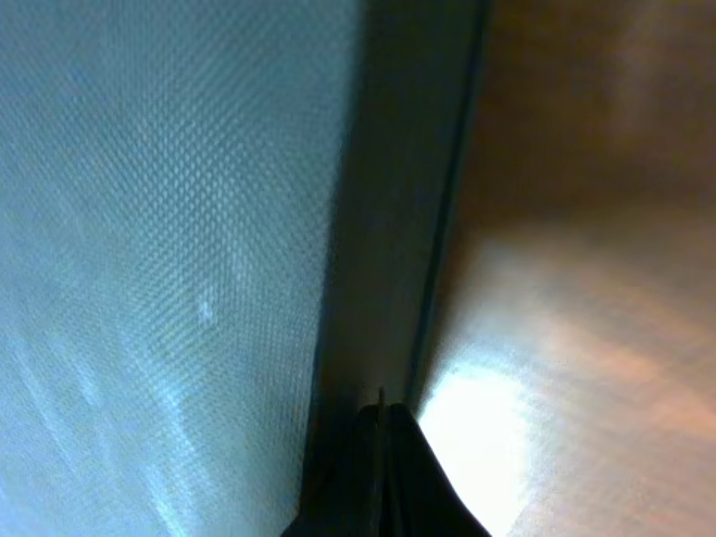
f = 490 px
[request] Need the closer of point <664, 60> and point <490, 290> to the camera.
A: point <490, 290>
B: point <664, 60>
[reply] B
[request] In this image, which is closer: point <457, 440> or point <640, 27>?
A: point <640, 27>
B: point <457, 440>
[reply] A
[request] What is the distance between the camera and point <513, 209>?
A: 9.0 inches
B: 17.2 inches
C: 32.8 inches
D: 4.7 inches
[reply] D
[request] What's the distance to point <555, 175> from the camera position?
A: 2.6 inches
B: 7.8 inches
C: 4.5 inches
[reply] C
